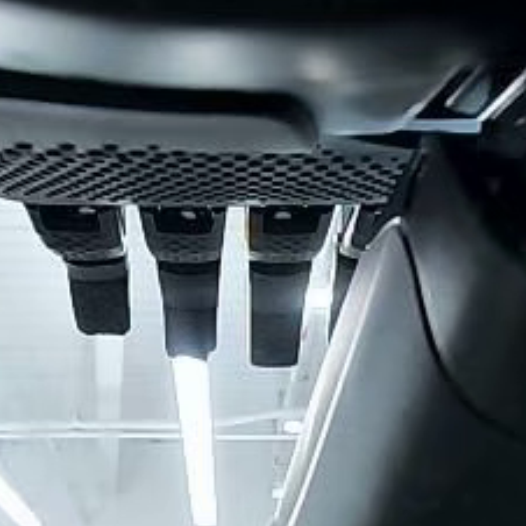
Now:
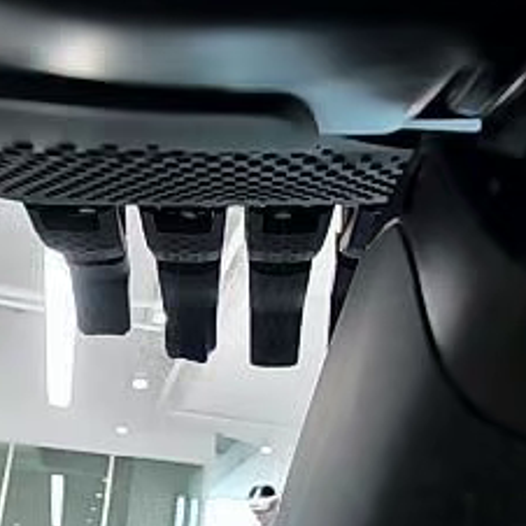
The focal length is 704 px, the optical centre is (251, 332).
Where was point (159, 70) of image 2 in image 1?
on the gripper
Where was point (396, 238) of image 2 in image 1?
on the gripper
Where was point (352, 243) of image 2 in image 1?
on the gripper
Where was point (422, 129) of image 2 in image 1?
on the gripper
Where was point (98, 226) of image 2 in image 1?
on the gripper
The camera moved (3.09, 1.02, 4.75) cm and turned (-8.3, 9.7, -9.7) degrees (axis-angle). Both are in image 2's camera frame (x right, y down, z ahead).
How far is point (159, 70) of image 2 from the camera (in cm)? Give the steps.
Same point in image 1: it moves with the camera, so can't triangulate
Estimated depth: about 5.9 cm
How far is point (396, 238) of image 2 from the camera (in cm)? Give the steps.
Same point in image 1: it moves with the camera, so can't triangulate
Estimated depth: about 6.4 cm
